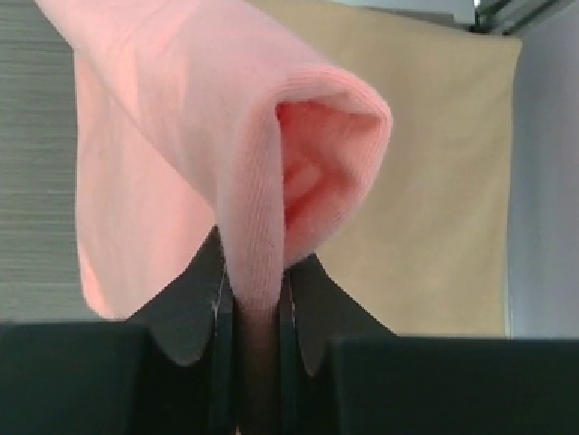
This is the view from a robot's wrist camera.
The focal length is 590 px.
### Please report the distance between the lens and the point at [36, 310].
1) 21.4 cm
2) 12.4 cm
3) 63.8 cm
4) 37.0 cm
4

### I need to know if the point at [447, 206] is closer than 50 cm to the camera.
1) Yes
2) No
1

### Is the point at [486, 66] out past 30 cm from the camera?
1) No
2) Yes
2

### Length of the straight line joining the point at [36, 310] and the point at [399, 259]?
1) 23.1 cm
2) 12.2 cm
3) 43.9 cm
1

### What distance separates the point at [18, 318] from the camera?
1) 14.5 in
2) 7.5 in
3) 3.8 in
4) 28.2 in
1

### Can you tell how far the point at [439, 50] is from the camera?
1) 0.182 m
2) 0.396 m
2

